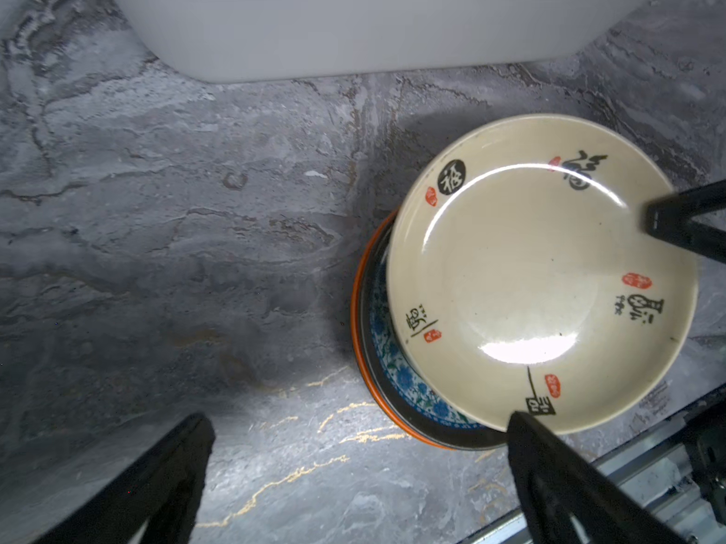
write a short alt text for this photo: a stack of decorated dishes sits on a marbled surface, seen from above by a gripper camera.
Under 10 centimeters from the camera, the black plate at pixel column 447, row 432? nope
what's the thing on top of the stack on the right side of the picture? a plate with chinese-style characters
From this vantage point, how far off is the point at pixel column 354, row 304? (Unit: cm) 18.0 centimeters
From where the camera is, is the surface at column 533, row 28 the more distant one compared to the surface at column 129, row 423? yep
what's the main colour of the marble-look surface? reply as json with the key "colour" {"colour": "grey"}
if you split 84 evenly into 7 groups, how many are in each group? each group gets 12, since 7 times 12 is 84.
